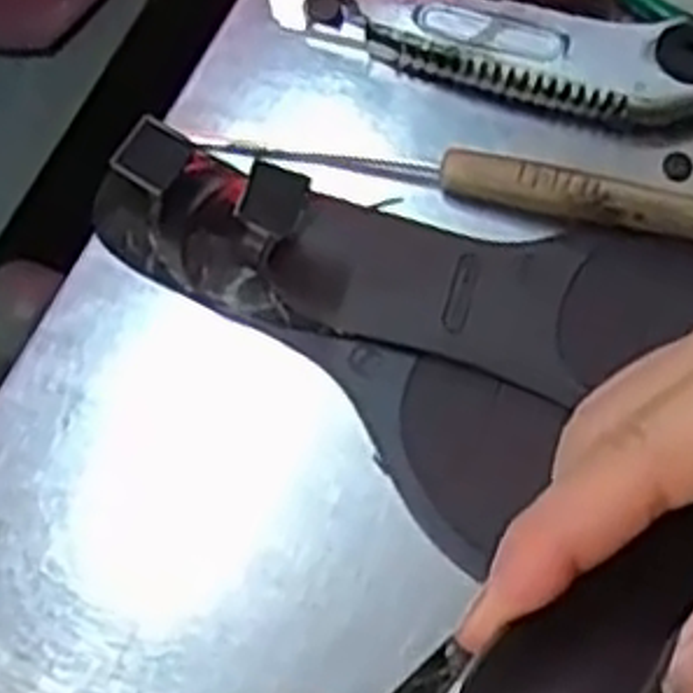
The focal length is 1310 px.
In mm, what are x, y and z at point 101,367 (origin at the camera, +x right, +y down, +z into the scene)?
(-77, 6, 429)

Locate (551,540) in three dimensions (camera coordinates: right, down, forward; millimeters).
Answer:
(39, 36, 252)

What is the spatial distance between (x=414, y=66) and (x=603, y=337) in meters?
0.12

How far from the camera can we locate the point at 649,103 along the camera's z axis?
1.414 ft

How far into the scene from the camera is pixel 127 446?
1.384 ft

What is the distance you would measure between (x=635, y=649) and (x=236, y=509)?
0.17 m

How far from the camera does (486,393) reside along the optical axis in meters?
0.41

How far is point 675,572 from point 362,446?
0.16 m

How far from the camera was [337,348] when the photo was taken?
420mm

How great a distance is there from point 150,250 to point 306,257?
53mm

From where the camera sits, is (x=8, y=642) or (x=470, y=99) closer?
(x=8, y=642)

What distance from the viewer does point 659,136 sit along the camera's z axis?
1.445ft

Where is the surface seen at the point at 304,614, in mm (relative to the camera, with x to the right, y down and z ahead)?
(-12, 78, 402)

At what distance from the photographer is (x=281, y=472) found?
41.3 centimetres

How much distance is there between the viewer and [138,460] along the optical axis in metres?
0.42

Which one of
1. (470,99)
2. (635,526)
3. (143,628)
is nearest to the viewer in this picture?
(635,526)

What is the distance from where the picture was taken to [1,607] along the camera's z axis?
40.9 centimetres

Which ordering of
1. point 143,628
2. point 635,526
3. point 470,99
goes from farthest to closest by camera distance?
1. point 470,99
2. point 143,628
3. point 635,526

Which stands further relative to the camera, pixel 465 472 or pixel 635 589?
pixel 465 472

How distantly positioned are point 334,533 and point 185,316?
0.09m

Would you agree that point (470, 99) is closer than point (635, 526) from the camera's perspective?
No

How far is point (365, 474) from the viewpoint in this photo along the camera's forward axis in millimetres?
411

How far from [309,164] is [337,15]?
0.180 ft
